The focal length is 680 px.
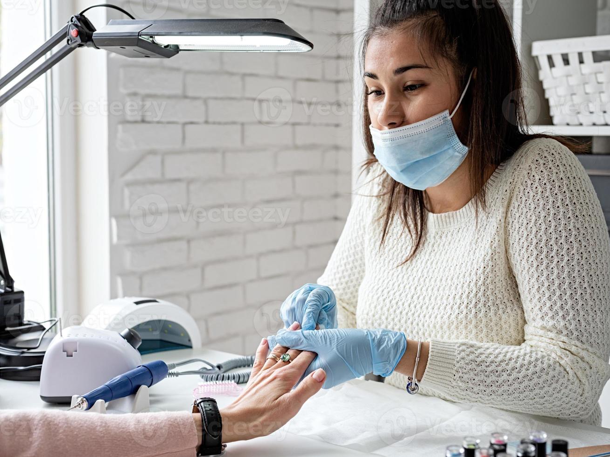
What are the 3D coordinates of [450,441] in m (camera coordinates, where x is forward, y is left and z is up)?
(1.03, -0.22, -0.32)

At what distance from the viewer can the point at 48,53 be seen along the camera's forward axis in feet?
6.61

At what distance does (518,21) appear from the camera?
1.69 m

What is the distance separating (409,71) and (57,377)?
0.84 m

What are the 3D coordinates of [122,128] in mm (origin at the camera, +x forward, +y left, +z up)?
(1974, 531, 294)

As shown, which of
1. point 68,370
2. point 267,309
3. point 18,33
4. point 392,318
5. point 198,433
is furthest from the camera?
point 267,309

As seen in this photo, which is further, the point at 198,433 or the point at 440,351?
the point at 440,351

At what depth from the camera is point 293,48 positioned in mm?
1157

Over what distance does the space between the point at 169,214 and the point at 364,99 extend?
34.7 inches

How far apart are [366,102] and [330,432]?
735 mm

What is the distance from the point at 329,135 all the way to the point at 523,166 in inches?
58.6

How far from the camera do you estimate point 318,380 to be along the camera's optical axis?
1.03 meters

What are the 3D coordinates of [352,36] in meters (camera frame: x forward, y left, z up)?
(2.13, -0.15, 0.61)

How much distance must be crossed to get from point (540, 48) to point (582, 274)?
2.49 ft

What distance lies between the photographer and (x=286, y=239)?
2557 millimetres

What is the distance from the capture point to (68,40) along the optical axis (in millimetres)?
1273

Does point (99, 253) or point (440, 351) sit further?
point (99, 253)

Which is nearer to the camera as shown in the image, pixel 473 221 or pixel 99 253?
pixel 473 221

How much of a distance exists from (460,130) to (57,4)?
124 centimetres

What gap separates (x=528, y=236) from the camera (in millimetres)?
1215

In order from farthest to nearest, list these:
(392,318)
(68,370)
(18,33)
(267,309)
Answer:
(267,309)
(18,33)
(392,318)
(68,370)

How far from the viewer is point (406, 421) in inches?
43.7

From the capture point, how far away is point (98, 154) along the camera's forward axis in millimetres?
1955
